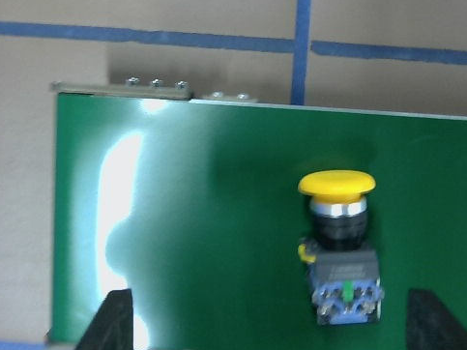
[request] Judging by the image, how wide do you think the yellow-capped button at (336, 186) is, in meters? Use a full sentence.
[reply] In reality, the yellow-capped button at (336, 186) is 0.019 meters wide.
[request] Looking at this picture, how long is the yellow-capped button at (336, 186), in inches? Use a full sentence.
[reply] In real life, the yellow-capped button at (336, 186) is about 1.7 inches long.
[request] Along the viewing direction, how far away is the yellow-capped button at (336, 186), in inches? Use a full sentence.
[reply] The estimated depth of the yellow-capped button at (336, 186) from the camera is 9.9 inches.
